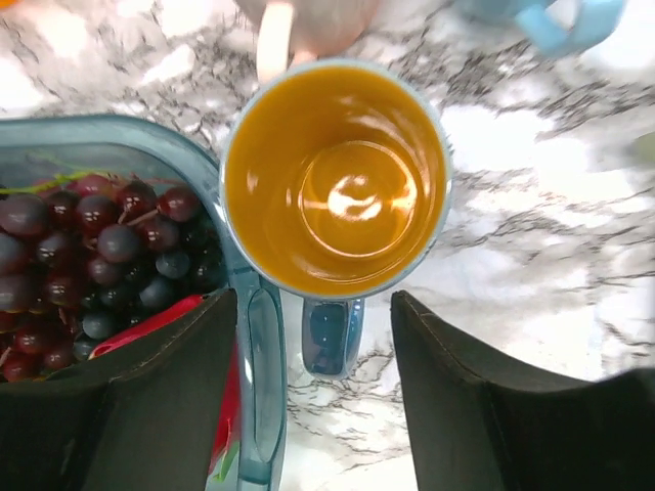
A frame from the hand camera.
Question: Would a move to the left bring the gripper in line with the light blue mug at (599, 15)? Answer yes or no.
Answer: No.

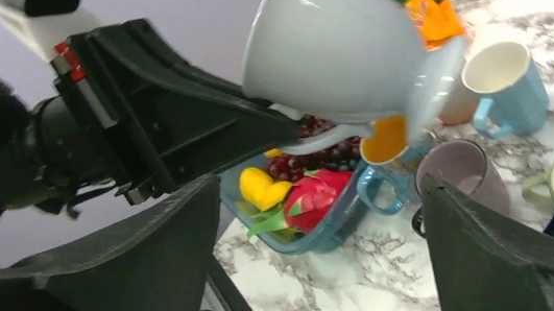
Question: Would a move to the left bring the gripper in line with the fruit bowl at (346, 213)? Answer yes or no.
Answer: No.

